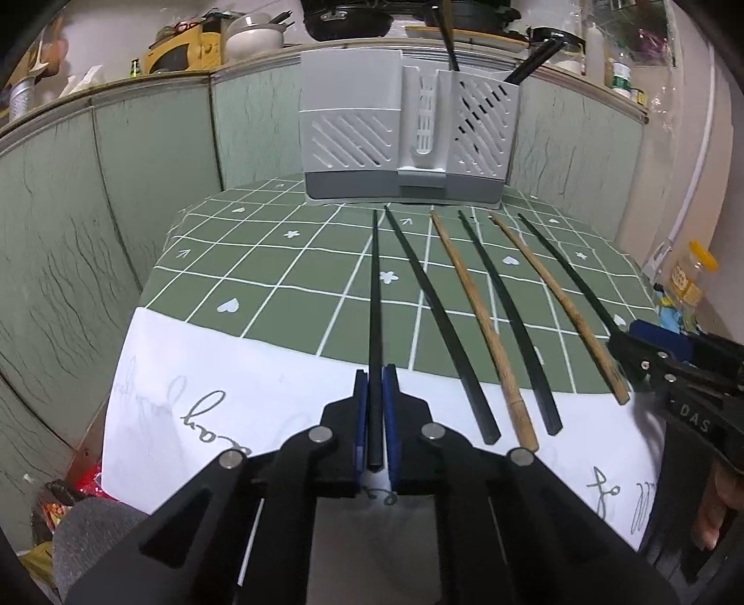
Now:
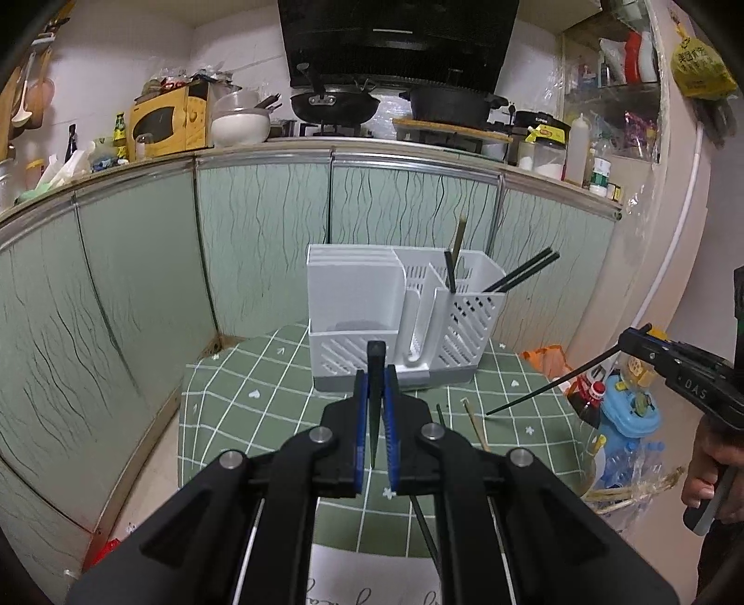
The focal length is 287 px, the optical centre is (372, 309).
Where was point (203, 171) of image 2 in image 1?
[218, 85]
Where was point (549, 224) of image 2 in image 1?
[573, 115]
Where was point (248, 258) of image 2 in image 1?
[264, 159]
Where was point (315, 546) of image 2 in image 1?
[250, 339]
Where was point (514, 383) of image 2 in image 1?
[553, 220]
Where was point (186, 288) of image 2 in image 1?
[201, 195]
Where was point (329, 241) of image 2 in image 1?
hidden
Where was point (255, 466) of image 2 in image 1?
on the gripper
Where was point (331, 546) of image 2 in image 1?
[275, 341]
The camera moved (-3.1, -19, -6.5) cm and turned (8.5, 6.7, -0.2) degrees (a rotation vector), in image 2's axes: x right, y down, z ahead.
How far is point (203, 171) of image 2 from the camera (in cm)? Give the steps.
Same point in image 1: (218, 85)
Lens distortion: too large to triangulate
Depth ≈ 69.3 cm
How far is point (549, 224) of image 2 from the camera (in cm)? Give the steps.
Same point in image 1: (573, 115)
Lens distortion: too large to triangulate
Depth ≈ 67.3 cm
